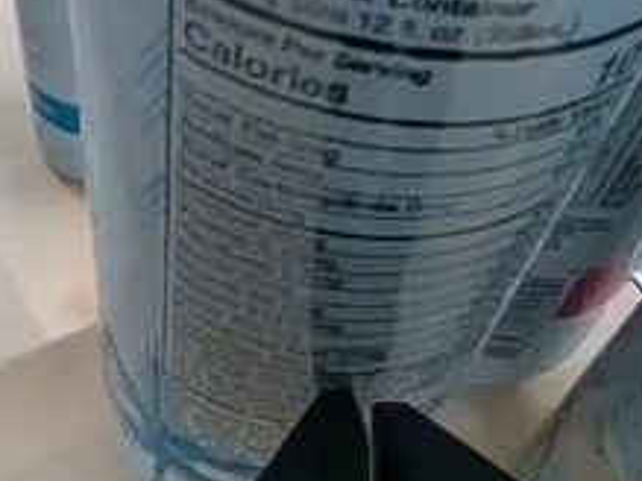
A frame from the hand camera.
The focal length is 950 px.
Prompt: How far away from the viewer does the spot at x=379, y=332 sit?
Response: approx. 0.109 m

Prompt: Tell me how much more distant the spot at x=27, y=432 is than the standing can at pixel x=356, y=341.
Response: approx. 0.069 m

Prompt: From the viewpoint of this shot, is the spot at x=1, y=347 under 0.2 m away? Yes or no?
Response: no

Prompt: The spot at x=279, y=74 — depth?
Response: approx. 0.079 m

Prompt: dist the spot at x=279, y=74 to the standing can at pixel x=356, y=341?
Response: approx. 0.040 m

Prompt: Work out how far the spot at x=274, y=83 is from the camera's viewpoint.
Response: approx. 0.081 m

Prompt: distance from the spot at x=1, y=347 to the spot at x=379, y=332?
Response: approx. 0.268 m

